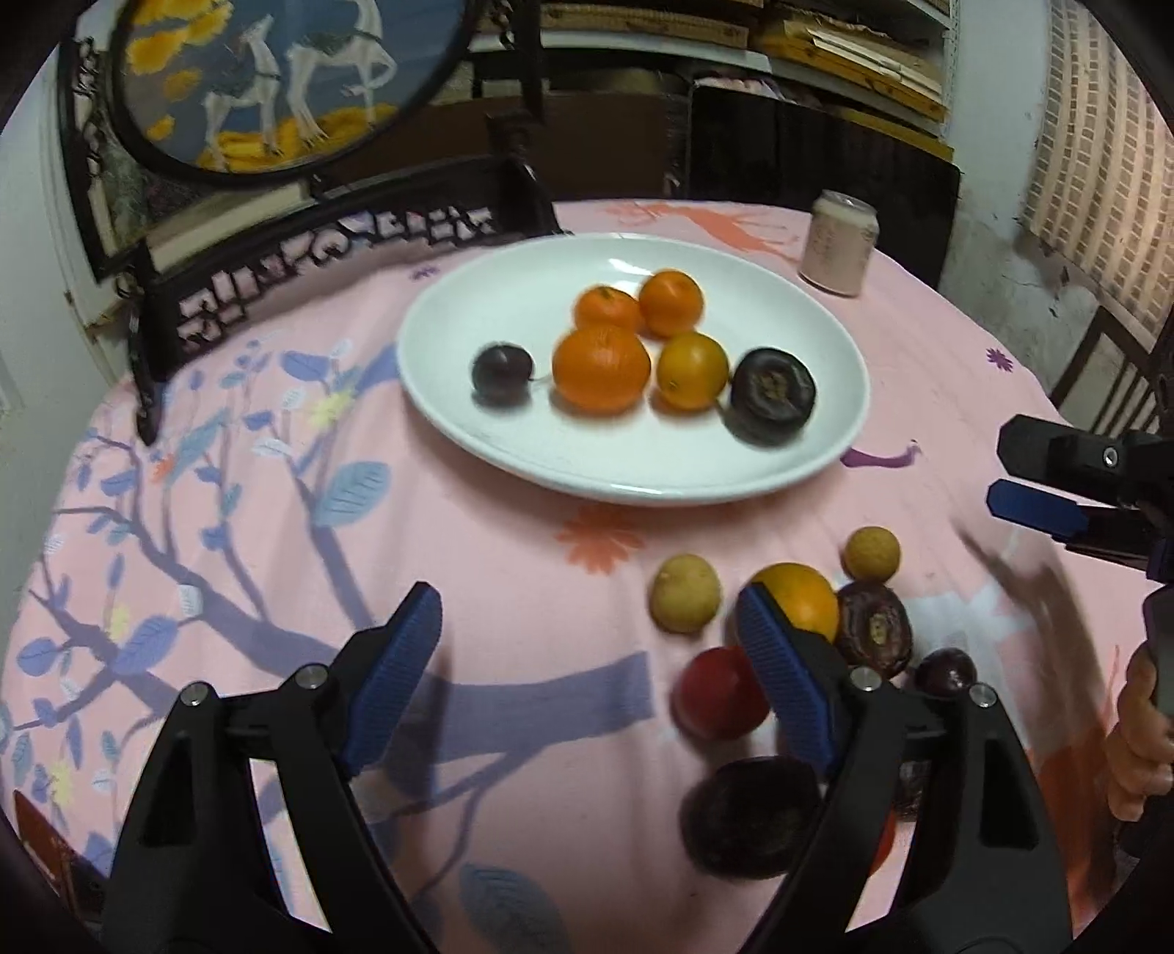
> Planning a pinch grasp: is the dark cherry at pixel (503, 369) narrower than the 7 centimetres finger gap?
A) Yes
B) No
A
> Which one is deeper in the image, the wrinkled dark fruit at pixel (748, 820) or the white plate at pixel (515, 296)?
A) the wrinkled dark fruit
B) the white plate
B
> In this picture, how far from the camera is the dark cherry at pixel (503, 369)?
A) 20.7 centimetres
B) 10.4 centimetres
A
